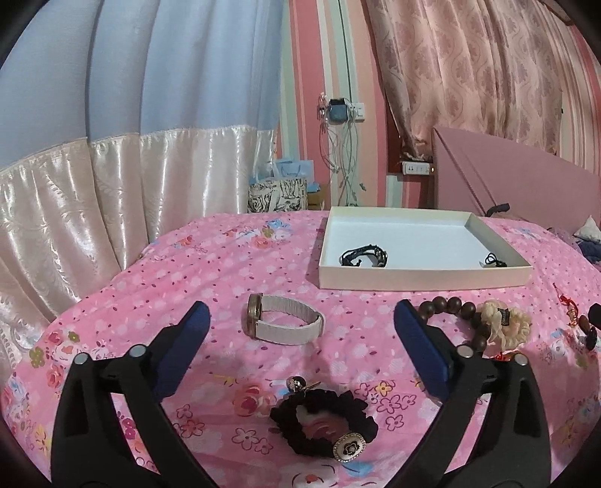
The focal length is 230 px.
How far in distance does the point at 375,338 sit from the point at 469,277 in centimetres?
15.6

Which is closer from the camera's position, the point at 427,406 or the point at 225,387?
the point at 427,406

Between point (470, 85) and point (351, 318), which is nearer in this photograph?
point (351, 318)

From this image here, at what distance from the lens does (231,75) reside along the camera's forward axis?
523 mm

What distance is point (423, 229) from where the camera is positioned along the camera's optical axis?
42.6 centimetres

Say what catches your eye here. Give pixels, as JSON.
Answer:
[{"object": "flower charm", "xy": [349, 448]}, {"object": "white-strapped watch", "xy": [282, 323]}, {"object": "cream scrunchie", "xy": [503, 323]}]

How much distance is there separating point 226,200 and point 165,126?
286mm

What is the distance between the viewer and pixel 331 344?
200mm

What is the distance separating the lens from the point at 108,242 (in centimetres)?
29.9

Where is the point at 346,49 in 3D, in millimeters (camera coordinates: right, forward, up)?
(229, 850, 951)

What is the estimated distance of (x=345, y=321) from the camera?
0.750 ft

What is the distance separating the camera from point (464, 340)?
173 millimetres

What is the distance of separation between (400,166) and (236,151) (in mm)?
830

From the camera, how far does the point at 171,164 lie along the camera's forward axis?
45.3 cm

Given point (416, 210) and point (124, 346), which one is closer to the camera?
point (124, 346)

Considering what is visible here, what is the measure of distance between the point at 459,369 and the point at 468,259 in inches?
13.41

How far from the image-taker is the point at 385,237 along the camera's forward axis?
40.5cm

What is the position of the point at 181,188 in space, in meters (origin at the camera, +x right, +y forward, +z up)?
(-0.296, 0.513, 0.129)
